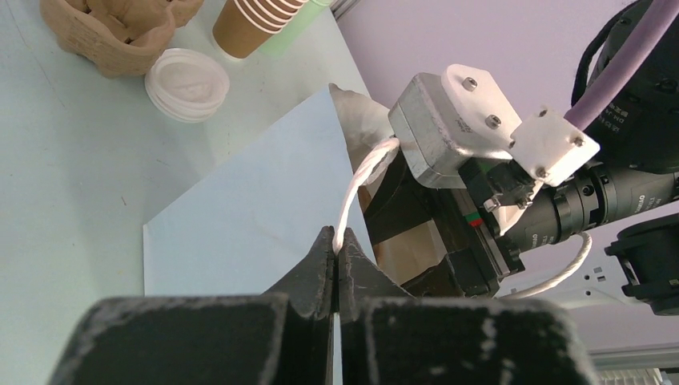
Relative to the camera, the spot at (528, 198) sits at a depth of 12cm.
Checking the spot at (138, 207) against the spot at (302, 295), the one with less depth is the spot at (302, 295).
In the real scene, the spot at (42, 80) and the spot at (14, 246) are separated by 17cm, point to point.
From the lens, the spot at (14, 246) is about 28cm away.
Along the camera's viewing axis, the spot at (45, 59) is 36cm out.
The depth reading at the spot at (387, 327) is 3cm.
